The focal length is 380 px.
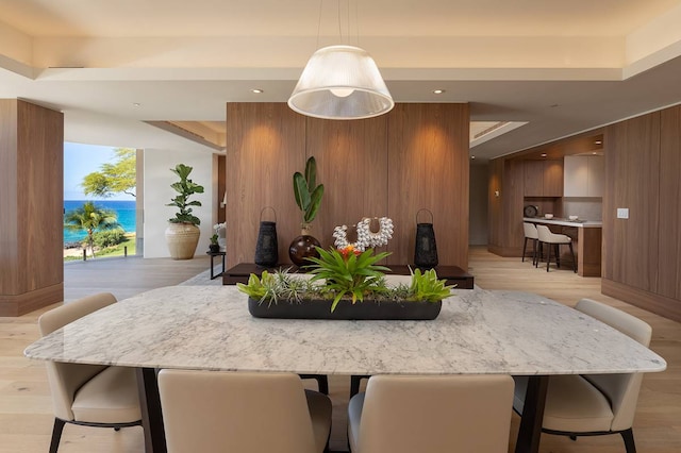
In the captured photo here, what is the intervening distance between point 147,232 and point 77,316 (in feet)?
25.4

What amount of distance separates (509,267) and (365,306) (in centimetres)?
688

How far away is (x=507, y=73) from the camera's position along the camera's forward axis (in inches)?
141

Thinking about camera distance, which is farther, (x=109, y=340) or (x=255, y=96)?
(x=255, y=96)

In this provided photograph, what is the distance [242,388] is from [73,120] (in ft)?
20.0

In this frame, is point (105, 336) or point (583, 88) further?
point (583, 88)

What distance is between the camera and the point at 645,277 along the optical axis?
4812mm

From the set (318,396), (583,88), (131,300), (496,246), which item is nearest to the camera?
(318,396)

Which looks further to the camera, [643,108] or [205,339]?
[643,108]

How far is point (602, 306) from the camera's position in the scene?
192 centimetres

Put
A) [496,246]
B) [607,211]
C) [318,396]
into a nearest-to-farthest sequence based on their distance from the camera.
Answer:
1. [318,396]
2. [607,211]
3. [496,246]

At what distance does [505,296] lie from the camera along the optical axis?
2191 mm

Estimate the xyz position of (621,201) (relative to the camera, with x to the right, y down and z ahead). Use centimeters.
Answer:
(387, -34, 529)

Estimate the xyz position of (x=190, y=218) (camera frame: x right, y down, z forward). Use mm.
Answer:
(-3245, -173, 8344)

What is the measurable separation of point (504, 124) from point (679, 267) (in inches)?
126

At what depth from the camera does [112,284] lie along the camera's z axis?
20.2 feet

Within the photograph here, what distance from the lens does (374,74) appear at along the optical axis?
68.0 inches

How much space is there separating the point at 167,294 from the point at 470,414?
1.75 m

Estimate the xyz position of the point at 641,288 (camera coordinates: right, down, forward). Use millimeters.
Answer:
(3812, 789, 4875)

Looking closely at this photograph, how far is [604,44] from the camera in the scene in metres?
3.71

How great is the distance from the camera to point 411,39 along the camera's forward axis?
379 cm

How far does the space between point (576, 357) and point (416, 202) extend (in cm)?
325

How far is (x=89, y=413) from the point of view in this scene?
5.03ft
